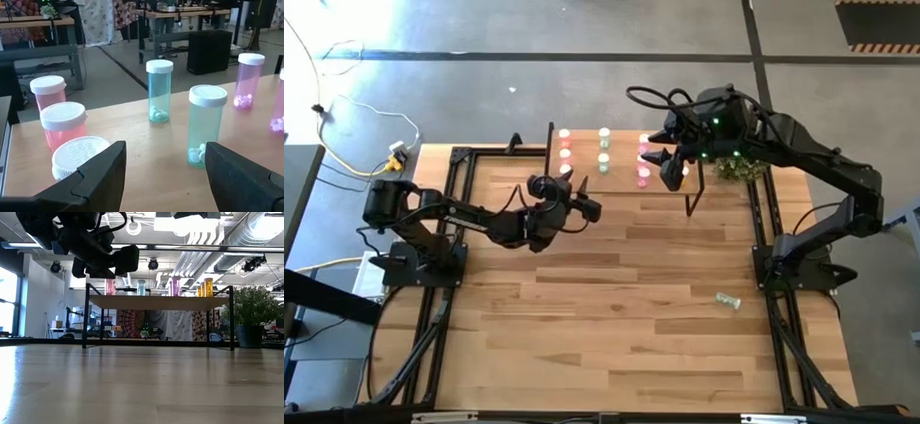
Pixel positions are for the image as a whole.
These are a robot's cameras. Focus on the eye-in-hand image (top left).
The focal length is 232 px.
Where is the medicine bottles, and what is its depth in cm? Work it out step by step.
Pixel: (207, 125)
Opposite edges: (187, 126), (219, 126)
Size in the image = 219 − 187 = 32 px
Real size ≈ 2.4 cm
Depth = focal length × real size / size in the image = 232 × 2.4 / 32 = 17.4 cm
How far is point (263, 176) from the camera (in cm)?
7.2
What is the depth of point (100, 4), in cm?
434.5
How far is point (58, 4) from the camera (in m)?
2.560
